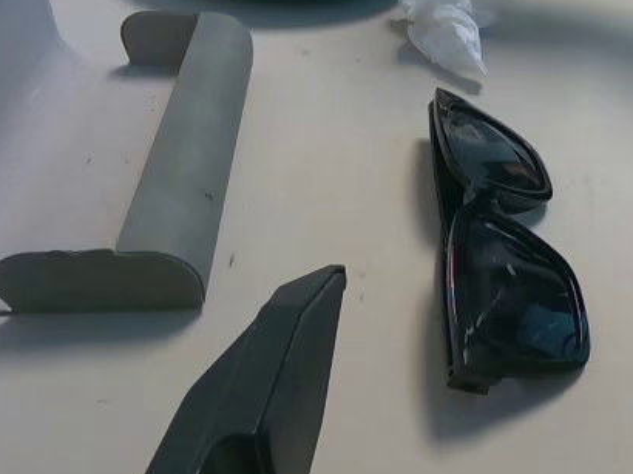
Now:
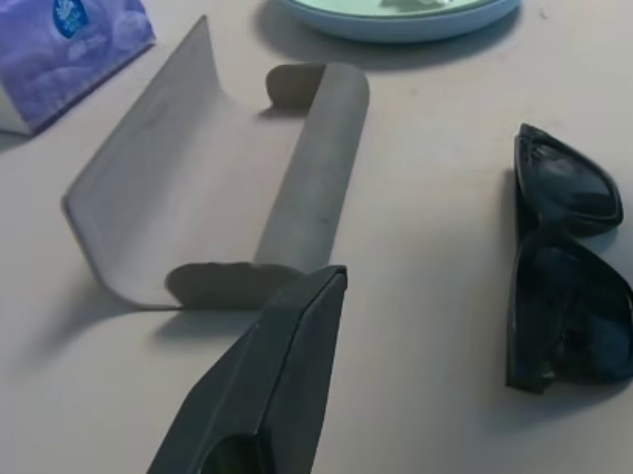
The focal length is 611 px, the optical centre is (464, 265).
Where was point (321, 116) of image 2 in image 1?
[197, 72]
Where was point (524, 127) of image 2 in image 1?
[439, 92]
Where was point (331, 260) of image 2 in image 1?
[220, 243]
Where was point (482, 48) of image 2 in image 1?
[379, 9]
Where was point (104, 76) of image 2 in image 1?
out of view
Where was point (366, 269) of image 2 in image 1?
[263, 255]
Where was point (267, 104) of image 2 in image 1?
[123, 60]
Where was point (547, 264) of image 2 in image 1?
[481, 243]
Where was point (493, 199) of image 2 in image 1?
[407, 173]
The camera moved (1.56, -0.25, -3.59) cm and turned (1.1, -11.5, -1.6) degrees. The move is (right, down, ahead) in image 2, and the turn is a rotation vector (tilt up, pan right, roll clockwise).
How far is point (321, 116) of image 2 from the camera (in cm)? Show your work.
In image 1: (197, 72)
Lens distortion: small
With the camera's turn undone = (197, 72) rotated by (-1.1, 11.5, 1.6) degrees = (339, 91)
Shift in y = 91 - 116 = -25 px
Pixels from centre = 91 - 265 = -174 px
Depth = (focal length * move down - pixels from centre * move ahead) / shift = (611 * (-0.25) - (-174) * (-3.59)) / (-25) = (-152.75 - 624.66) / (-25) = -777.41 / (-25) = 31.1 cm
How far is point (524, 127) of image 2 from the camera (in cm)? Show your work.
In image 1: (439, 92)
Lens distortion: small
With the camera's turn undone = (439, 92) rotated by (-1.1, 11.5, 1.6) degrees = (567, 104)
Shift in x = 567 - 524 = 43 px
Pixels from centre = 567 - 464 = 103 px
Depth = (focal length * move right - pixels from centre * move ahead) / shift = (611 * 1.56 - 103 * (-3.59)) / 43 = (953.16 - (-369.77)) / 43 = 1322.93 / 43 = 30.8 cm
